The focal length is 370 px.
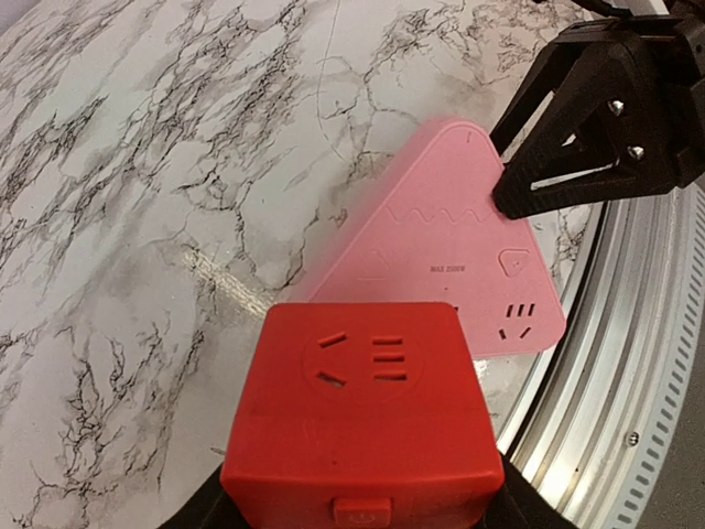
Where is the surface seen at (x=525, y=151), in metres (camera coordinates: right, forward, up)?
(0.064, 0.129, 0.047)

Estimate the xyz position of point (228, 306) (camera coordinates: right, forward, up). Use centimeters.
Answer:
(-7.5, 20.4, -2.0)

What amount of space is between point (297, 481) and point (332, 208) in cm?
18.2

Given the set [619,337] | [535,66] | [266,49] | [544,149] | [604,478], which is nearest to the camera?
[544,149]

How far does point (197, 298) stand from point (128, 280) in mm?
50

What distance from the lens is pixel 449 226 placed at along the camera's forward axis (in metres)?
0.152

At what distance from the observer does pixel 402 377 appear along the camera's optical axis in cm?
8.7

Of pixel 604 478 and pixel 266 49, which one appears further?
pixel 266 49

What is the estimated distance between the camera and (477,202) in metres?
0.147

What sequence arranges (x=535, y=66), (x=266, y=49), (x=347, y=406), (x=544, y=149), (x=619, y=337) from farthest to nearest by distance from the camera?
1. (x=266, y=49)
2. (x=619, y=337)
3. (x=535, y=66)
4. (x=544, y=149)
5. (x=347, y=406)

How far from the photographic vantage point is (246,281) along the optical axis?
20.9 centimetres

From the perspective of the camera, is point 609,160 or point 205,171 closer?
point 609,160

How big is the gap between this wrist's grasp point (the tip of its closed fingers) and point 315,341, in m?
0.037

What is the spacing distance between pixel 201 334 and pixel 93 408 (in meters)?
0.089

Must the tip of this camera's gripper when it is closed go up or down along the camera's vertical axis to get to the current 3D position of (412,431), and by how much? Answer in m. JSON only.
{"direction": "up", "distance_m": 0.020}

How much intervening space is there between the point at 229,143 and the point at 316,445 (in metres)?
0.221

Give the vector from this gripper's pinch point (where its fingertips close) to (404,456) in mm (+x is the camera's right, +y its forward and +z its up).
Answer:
(8, -26, 17)

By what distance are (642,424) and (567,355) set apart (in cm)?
9.1

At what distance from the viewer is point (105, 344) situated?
189 mm

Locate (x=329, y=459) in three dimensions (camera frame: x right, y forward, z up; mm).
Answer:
(-6, 67, -37)

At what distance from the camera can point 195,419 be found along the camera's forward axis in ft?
0.602

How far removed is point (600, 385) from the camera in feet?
0.685

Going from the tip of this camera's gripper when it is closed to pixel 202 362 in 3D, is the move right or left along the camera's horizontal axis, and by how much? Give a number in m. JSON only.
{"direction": "left", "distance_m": 0.090}

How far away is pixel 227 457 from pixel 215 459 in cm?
14.0

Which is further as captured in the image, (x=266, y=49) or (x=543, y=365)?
(x=266, y=49)

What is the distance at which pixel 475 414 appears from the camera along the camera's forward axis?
7.5 centimetres

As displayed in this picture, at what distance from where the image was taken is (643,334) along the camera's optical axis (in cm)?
22.2
